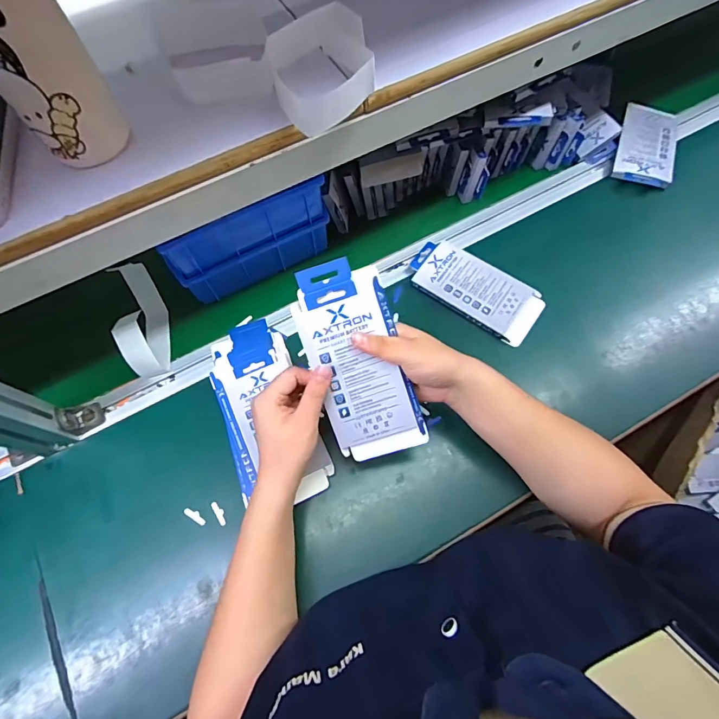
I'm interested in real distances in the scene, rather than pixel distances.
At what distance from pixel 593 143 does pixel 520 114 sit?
0.191m

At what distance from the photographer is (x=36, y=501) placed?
18.00 inches

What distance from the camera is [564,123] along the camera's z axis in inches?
21.70

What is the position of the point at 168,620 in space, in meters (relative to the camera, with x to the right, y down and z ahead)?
(-0.188, 0.256, 0.413)

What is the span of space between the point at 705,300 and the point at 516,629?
0.492 m

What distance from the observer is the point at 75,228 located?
320mm

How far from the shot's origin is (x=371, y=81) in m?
0.343

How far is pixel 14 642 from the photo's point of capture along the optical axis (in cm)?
40.5

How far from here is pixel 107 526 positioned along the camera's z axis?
44.9 cm

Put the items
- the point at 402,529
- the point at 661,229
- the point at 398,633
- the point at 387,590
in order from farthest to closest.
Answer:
the point at 661,229, the point at 402,529, the point at 387,590, the point at 398,633

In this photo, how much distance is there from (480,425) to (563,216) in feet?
1.361

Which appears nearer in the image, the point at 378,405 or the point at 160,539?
the point at 378,405

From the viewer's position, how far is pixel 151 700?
0.387 metres

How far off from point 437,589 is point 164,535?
0.968 ft

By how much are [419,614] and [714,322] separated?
0.502 meters

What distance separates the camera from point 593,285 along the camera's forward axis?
0.667m

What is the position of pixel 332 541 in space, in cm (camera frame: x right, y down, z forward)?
(-2.7, 18.5, 42.6)

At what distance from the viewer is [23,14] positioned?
0.245 m

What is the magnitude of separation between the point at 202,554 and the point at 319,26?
1.657ft

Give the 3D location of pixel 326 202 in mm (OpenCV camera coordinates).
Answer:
(-42, -195, 523)

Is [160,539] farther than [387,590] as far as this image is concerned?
Yes

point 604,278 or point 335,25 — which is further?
point 604,278

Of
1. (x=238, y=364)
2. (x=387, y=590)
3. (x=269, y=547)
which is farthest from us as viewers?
(x=238, y=364)
